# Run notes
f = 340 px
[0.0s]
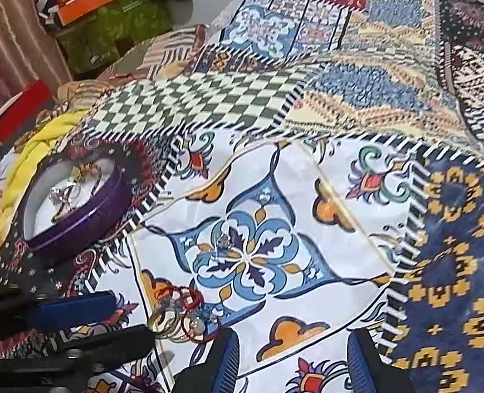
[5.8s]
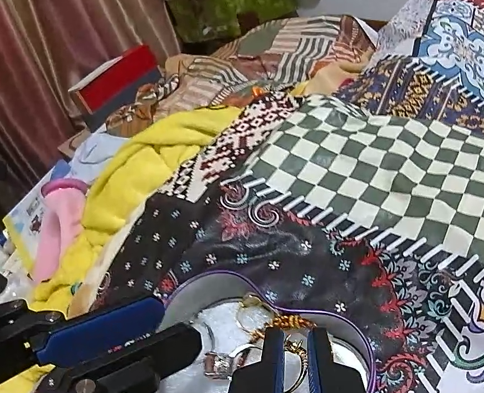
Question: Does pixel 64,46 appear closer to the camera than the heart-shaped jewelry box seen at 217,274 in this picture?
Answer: no

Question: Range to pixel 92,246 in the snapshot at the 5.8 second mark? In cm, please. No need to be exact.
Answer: ~39 centimeters

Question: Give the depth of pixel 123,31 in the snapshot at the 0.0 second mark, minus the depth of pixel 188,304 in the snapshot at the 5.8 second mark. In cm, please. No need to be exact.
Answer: 130 centimeters

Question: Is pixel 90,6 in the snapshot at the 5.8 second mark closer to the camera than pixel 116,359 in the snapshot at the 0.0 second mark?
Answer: no

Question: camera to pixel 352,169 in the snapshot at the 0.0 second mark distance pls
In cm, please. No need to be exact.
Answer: ~23 centimeters

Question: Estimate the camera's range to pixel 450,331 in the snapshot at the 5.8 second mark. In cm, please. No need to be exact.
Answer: ~13 centimeters

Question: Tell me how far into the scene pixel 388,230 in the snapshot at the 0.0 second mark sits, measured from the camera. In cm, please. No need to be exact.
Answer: ~20 centimeters

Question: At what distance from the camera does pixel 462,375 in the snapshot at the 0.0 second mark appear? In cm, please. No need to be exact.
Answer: ~10 centimeters

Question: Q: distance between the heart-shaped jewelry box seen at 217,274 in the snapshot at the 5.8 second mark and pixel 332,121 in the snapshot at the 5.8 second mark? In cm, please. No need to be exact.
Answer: ~15 centimeters

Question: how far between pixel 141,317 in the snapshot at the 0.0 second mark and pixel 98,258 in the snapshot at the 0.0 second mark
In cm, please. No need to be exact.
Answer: ~7 centimeters

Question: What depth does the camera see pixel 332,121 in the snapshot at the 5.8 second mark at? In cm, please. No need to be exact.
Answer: ~25 centimeters

